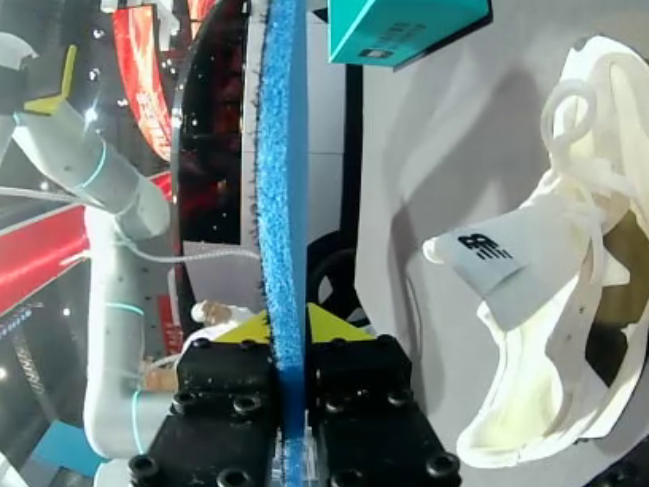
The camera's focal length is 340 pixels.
Guess how far the insole located at (279, 105) is from the lens.
a. 6 cm
b. 11 cm
Answer:
a. 6 cm
Camera distance of pixel (175, 194)?
a. 149 cm
b. 261 cm
Answer:
b. 261 cm
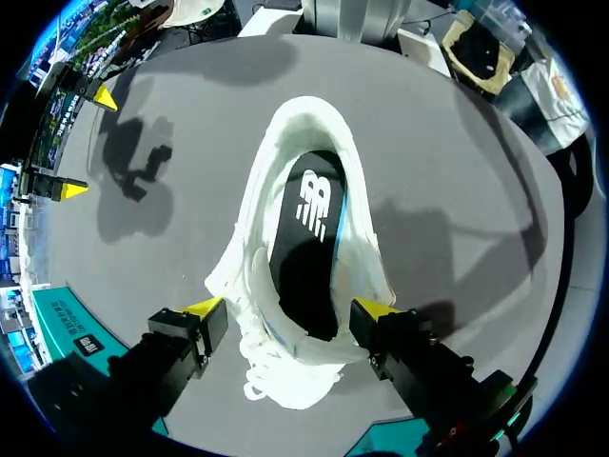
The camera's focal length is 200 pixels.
Guess how far pixel (139, 147) is from the lens.
a. 69 cm
b. 24 cm
c. 40 cm
d. 14 cm
Answer:
b. 24 cm
Camera distance of the white logo located at (315, 197)?
a. 17 cm
b. 8 cm
Answer:
a. 17 cm
